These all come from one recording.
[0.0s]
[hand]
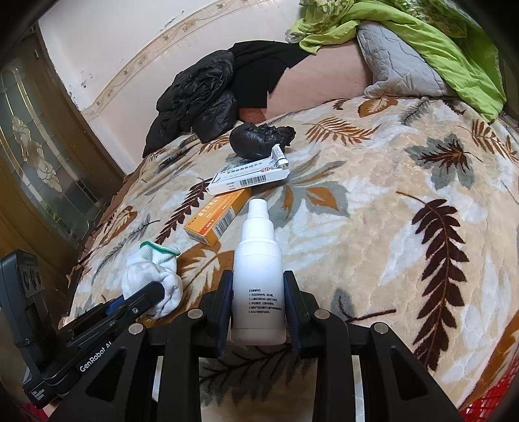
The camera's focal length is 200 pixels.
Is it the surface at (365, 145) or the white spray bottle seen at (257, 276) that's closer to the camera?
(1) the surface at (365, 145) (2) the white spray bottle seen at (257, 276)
(2)
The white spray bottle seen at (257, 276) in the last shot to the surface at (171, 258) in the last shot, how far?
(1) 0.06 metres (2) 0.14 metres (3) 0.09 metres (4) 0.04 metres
(2)
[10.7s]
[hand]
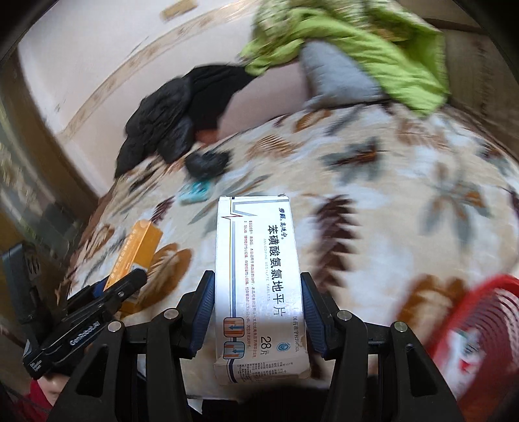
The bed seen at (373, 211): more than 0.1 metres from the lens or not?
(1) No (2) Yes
(2)
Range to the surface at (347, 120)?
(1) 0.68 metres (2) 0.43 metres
(2)
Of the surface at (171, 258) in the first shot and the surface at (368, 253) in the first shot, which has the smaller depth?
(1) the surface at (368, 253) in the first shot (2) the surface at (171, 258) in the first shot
(1)
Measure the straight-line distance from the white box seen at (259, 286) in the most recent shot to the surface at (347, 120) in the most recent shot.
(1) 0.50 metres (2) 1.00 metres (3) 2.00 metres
(1)
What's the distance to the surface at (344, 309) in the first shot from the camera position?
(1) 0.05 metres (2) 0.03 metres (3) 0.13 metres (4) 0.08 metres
(3)
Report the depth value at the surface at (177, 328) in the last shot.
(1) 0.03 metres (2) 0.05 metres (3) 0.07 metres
(3)
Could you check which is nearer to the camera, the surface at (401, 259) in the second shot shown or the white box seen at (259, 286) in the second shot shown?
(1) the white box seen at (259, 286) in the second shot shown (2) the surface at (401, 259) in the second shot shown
(1)
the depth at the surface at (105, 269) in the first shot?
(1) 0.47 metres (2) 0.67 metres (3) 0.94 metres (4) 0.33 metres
(4)
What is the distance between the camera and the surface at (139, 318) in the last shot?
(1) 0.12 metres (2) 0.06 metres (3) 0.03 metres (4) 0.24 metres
(4)
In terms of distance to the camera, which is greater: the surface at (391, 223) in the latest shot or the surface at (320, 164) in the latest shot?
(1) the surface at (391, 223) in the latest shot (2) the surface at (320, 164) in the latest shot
(2)
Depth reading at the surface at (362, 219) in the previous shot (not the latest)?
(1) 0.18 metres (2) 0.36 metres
(1)
